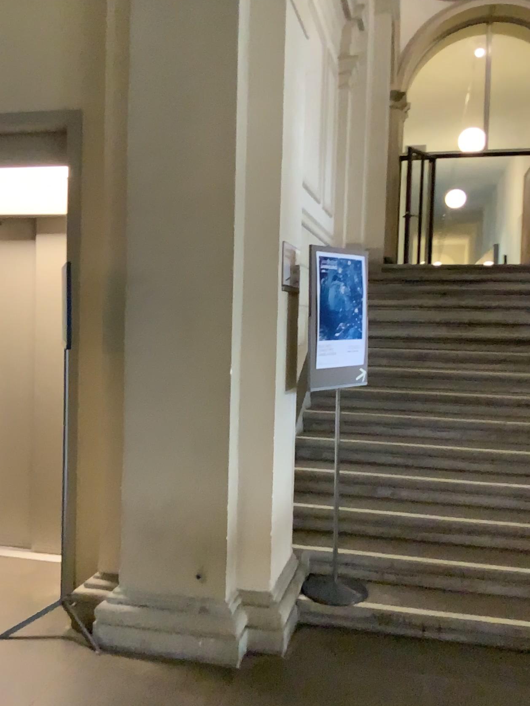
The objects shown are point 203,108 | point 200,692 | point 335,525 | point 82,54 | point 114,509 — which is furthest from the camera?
point 335,525

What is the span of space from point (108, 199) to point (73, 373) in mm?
995

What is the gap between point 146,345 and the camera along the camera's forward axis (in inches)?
125

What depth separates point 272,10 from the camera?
312 centimetres

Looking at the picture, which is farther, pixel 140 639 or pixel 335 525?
pixel 335 525

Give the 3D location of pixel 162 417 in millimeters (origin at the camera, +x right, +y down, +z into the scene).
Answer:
(-486, 306, 3178)

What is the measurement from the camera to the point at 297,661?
3099mm

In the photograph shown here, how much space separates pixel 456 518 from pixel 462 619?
2.39ft

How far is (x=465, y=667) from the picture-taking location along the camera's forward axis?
3069 millimetres

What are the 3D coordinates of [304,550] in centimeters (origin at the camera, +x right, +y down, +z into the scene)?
(23, 114, 391)

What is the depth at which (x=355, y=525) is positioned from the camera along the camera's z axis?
4006mm

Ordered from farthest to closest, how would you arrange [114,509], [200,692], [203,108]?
[114,509] > [203,108] > [200,692]

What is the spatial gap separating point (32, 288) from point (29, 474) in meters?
1.23

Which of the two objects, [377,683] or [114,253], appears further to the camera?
[114,253]

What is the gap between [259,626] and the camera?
3193 mm

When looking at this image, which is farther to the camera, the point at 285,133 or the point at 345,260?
the point at 345,260

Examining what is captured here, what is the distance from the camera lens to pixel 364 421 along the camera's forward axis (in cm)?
489

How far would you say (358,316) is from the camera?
3.65 metres

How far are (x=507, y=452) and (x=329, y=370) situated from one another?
1.63 metres

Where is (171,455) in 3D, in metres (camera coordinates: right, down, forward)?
(-0.44, 0.48, 3.18)

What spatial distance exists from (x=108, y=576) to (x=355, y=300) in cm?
191

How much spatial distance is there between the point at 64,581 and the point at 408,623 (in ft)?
6.16

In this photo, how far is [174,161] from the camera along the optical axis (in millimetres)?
3110
